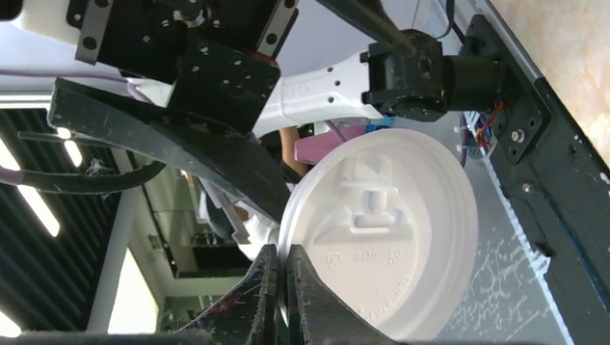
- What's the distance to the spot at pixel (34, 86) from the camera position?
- About 82.6 cm
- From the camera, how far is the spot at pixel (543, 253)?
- About 39.1 cm
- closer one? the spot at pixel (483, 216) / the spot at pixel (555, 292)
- The spot at pixel (555, 292)
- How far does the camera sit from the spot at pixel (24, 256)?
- About 329.3 cm
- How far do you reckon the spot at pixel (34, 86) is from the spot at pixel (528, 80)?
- About 86.9 cm
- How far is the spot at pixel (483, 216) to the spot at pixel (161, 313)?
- About 474.9 cm
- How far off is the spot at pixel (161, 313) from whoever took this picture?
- About 460.8 cm
